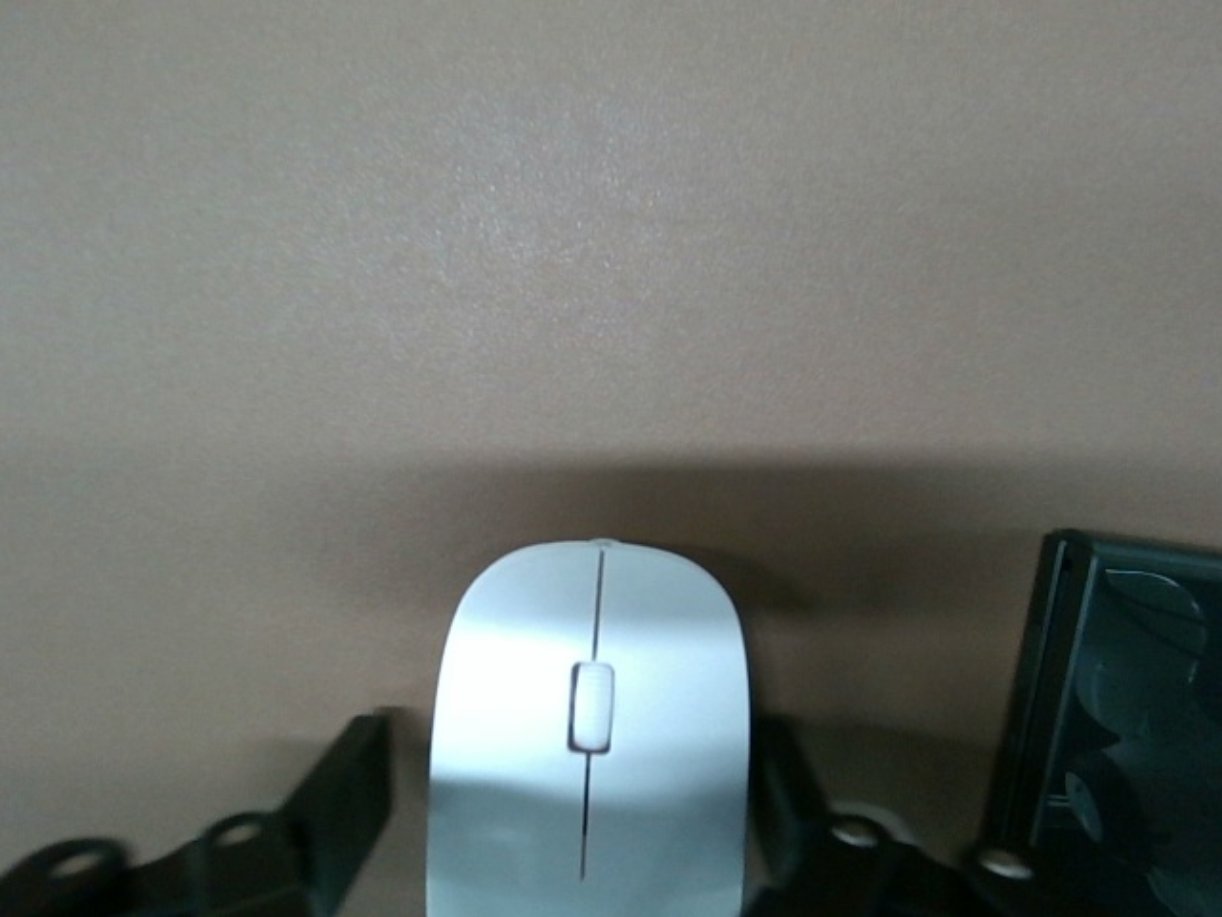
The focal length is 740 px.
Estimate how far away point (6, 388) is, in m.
0.145
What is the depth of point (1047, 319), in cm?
13.6
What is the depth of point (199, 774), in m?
0.155
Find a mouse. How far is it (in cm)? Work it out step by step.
Location: (592, 711)
Edge pixels: (432, 727), (749, 727)
Apparent size = 749 - 432 = 317 px
Real size: about 5.6 cm
Distance from the camera = focal length * real size / apparent size = 740 * 5.6 / 317 = 13.1 cm
